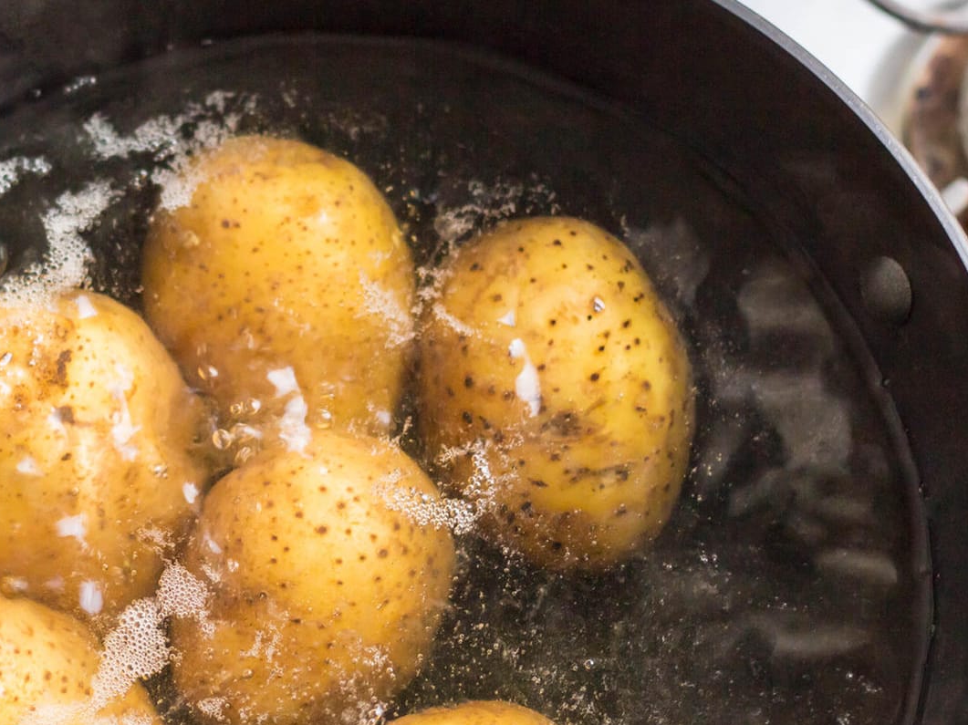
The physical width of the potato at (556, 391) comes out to 0.061 metres.
